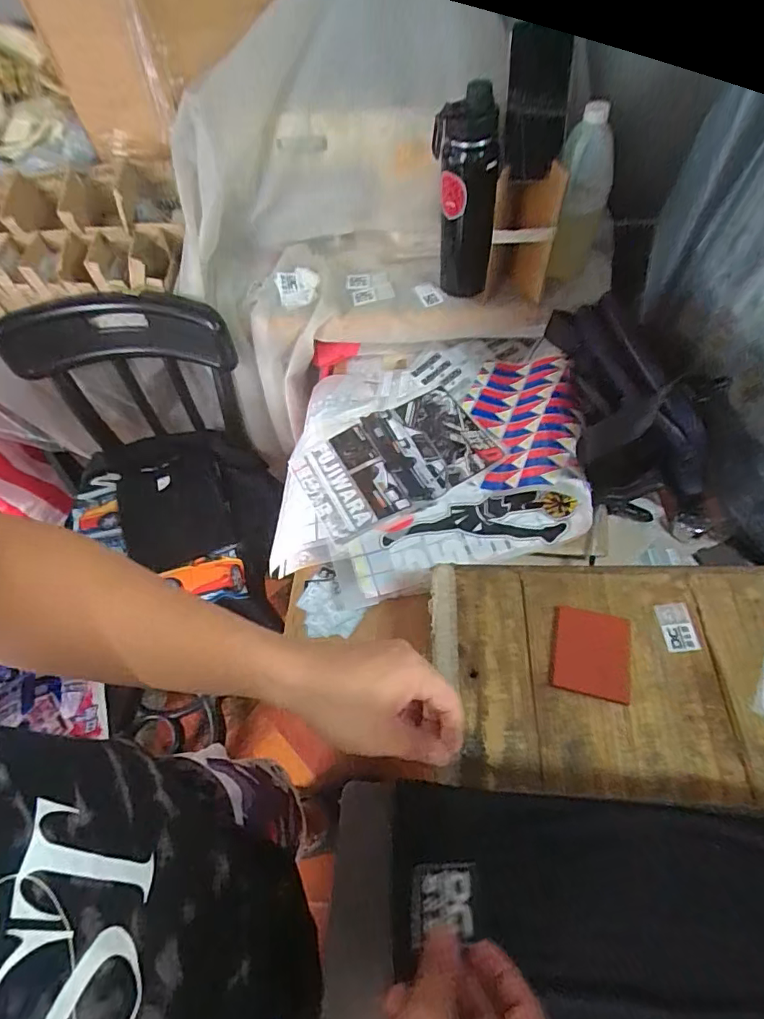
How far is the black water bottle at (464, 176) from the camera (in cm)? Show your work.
Opposite edges: (468, 83), (467, 298)
Actual span: about 31.5 cm
Apparent span = sqrt((468 - 467)^2 + (298 - 83)^2) = 215 px
Focal length: about 520 px
Distance = focal length * actual span / apparent span = 520 * 31.5 / 215 = 76.2 cm
